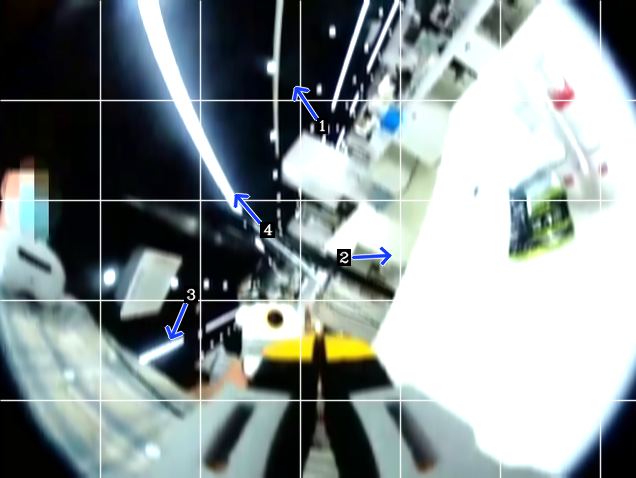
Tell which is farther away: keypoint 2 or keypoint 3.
keypoint 3
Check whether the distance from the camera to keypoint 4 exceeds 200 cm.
yes
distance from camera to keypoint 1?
around 334 cm
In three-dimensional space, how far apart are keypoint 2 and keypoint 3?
around 460 cm
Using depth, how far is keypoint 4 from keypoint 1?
around 236 cm
